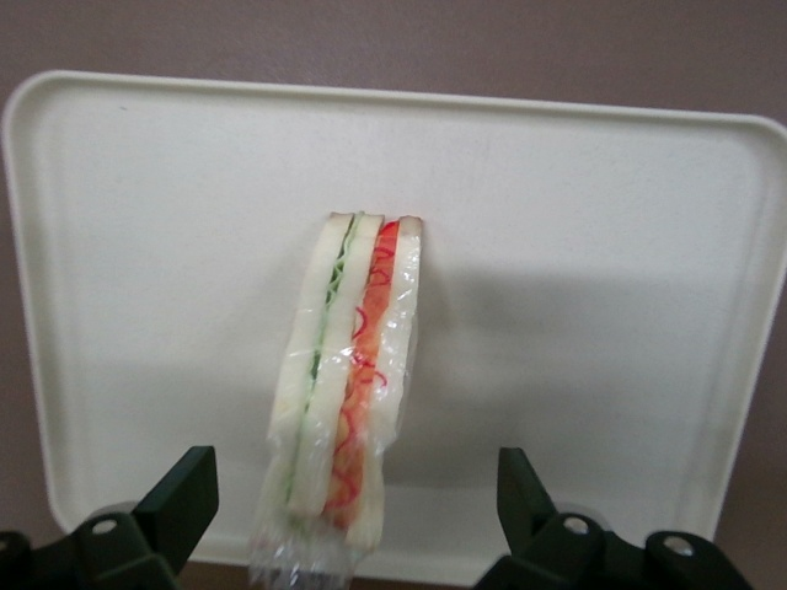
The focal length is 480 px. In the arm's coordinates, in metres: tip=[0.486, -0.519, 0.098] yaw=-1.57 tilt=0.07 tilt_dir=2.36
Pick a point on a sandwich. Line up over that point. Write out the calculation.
Sandwich: at (346, 393)
Where the gripper would land: (361, 454)
Error right in the picture ≈ -0.005 m
Error up in the picture ≈ 0.020 m
Picture right, in the arm's axes = (cos(yaw), sin(yaw)) = (cos(-1.57), sin(-1.57)) = (0.001, -1.000)
Picture up, in the arm's axes = (-sin(yaw), cos(yaw)) = (1.000, 0.001)
Move = error right × picture right + error up × picture up = -0.005 × (0.001, -1.000) + 0.020 × (1.000, 0.001) = (0.020, 0.005) m
Goal = tip + move = (0.486, -0.519) + (0.020, 0.005) = (0.506, -0.514) m
Length of the move = √(0.020² + 0.005²) = 0.021 m
Lined up to begin with (within 0.02 m)? 0.021 ≥ 0.02, so no
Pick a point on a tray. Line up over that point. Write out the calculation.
Tray: at (590, 246)
Where the gripper would land: (361, 454)
Error right in the picture ≈ 0.104 m
Error up in the picture ≈ 0.062 m
Picture right, in the arm's axes = (cos(yaw), sin(yaw)) = (cos(-1.57), sin(-1.57)) = (0.001, -1.000)
Picture up, in the arm's axes = (-sin(yaw), cos(yaw)) = (1.000, 0.001)
Move = error right × picture right + error up × picture up = 0.104 × (0.001, -1.000) + 0.062 × (1.000, 0.001) = (0.062, -0.104) m
Goal = tip + move = (0.486, -0.519) + (0.062, -0.104) = (0.548, -0.623) m
Length of the move = √(0.062² + (-0.104)²) = 0.121 m
Lined up to begin with (within 0.02 m)? 0.121 ≥ 0.02, so no
